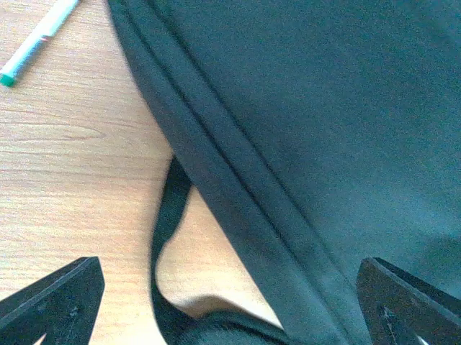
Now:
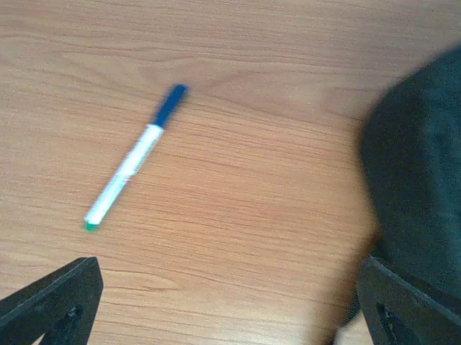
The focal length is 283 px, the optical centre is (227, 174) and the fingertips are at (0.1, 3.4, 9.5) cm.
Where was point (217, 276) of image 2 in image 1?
[137, 123]
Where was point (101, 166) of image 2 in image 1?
[16, 34]
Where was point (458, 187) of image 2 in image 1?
out of view
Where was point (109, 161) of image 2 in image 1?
[23, 29]
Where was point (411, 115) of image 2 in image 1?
out of view
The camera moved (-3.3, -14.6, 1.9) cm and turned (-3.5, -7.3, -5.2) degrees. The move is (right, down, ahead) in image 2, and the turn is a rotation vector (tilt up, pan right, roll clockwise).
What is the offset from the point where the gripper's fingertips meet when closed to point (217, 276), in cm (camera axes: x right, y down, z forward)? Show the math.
Match in image 1: (137, 123)
Lens distortion: small
Corrected for the turn = (137, 123) rotated by (3.5, 7.3, 5.2) degrees = (180, 101)
Parallax in y = 101 − 276 = -175 px
Pixels from centre = 101 − 174 = -73 px
Depth = (focal length × move down − pixels from centre × move ahead) / parallax = (283 × (-14.6) − (-73) × 1.9) / (-175) = (-4131.8 − (-138.7)) / (-175) = -3993.1 / (-175) = 22.8 cm
Right of the camera = (x − centre x) × depth / focal length = (217 − 227) × 22.8 / 283 = -0.8 cm
Down from the camera = (y − centre y) × depth / focal length = (276 − 174) × 22.8 / 283 = 8.2 cm
Offset = (right, down, depth) − fingertips = (-0.8, 8.2, 22.8) − (0.1, 3.4, 9.5) = (-0.9, 4.8, 13.3) cm
Between the fingers? no
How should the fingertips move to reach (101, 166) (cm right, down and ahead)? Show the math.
Match in image 1: (16, 34)
Lens distortion: small
Corrected for the turn = (16, 34) rotated by (3.5, 7.3, 5.2) degrees = (75, 8)
Parallax in y = 8 − 166 = -158 px
Pixels from centre = 8 − 174 = -166 px
Depth = (focal length × move down − pixels from centre × move ahead) / parallax = (283 × (-14.6) − (-166) × 1.9) / (-158) = (-4131.8 − (-315.4)) / (-158) = -3816.4 / (-158) = 24.2 cm
Right of the camera = (x − centre x) × depth / focal length = (101 − 227) × 24.2 / 283 = -10.8 cm
Down from the camera = (y − centre y) × depth / focal length = (166 − 174) × 24.2 / 283 = -0.7 cm
Offset = (right, down, depth) − fingertips = (-10.8, -0.7, 24.2) − (0.1, 3.4, 9.5) = (-10.9, -4.1, 14.7) cm
Between the fingers? no
